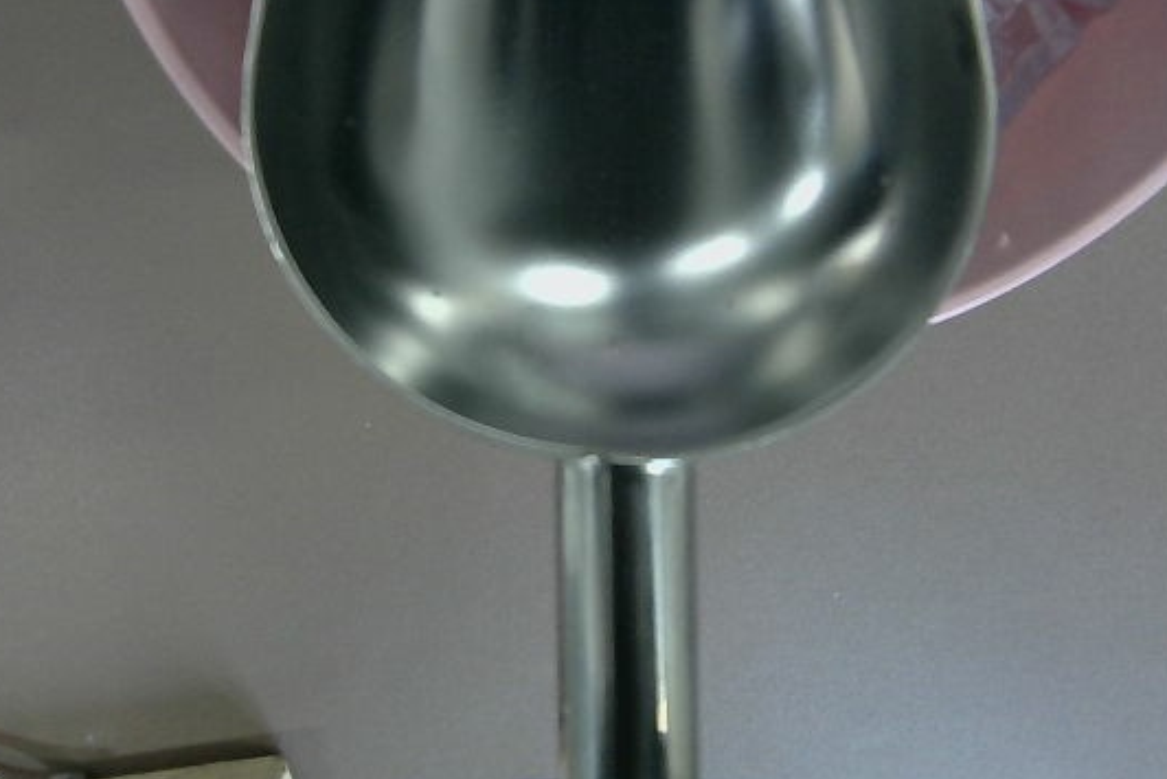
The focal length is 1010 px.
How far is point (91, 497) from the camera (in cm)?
28.8
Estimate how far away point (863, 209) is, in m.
0.141
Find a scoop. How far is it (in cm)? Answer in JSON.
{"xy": [621, 95], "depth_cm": 14.9}
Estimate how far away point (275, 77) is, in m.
0.136
